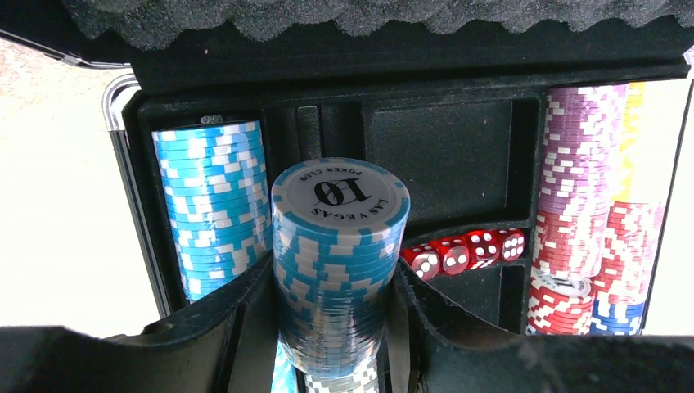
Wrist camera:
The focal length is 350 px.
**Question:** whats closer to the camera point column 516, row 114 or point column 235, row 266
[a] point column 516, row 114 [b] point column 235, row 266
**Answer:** [b] point column 235, row 266

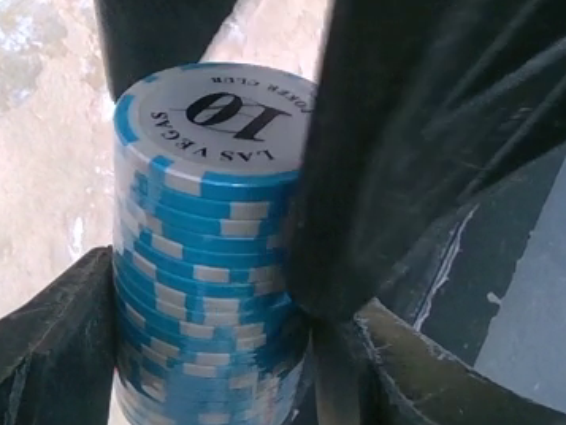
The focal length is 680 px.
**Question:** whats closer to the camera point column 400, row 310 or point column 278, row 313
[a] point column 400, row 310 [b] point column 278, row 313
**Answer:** [b] point column 278, row 313

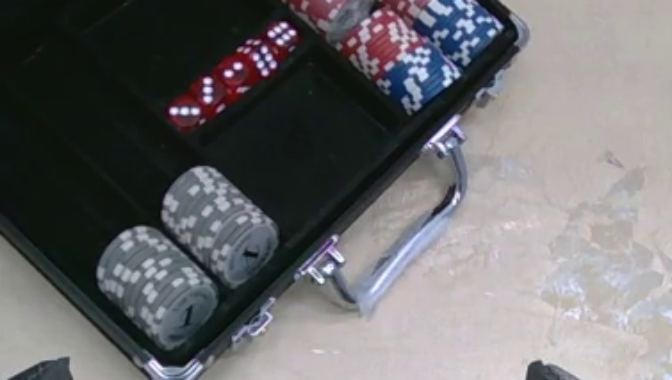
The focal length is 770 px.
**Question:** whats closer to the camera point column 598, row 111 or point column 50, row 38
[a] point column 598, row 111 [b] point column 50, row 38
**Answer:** [b] point column 50, row 38

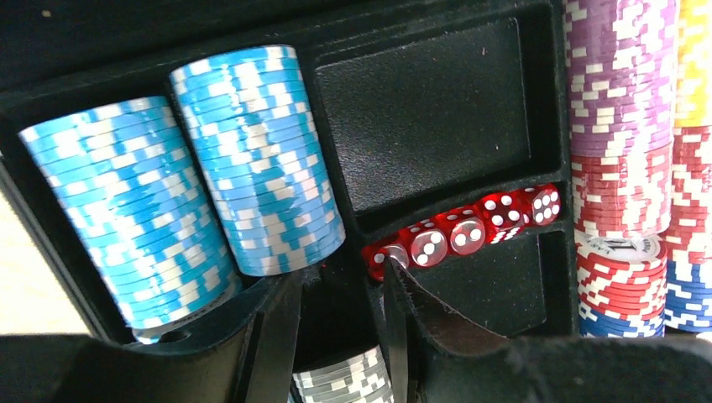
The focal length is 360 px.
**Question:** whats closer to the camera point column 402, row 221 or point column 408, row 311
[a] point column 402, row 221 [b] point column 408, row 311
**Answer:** [b] point column 408, row 311

